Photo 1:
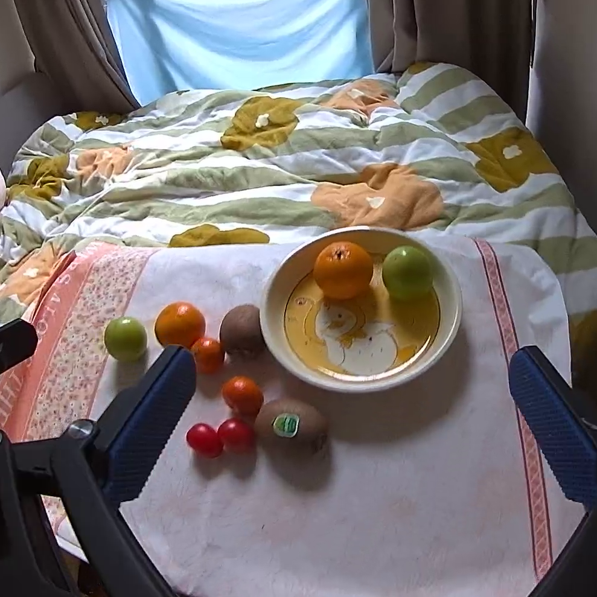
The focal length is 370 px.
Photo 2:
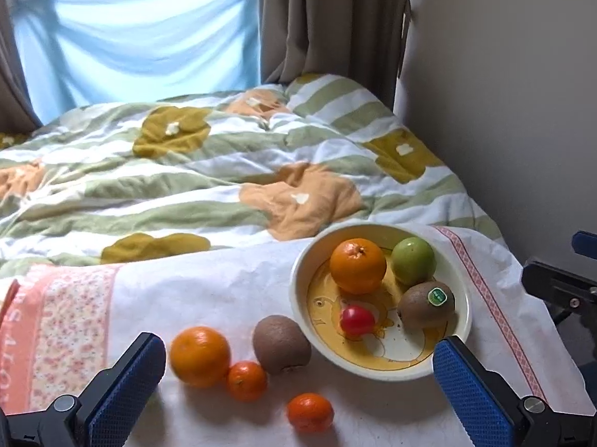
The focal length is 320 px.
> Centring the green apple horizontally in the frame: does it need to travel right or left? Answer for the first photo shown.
left
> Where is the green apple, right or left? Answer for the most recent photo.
right
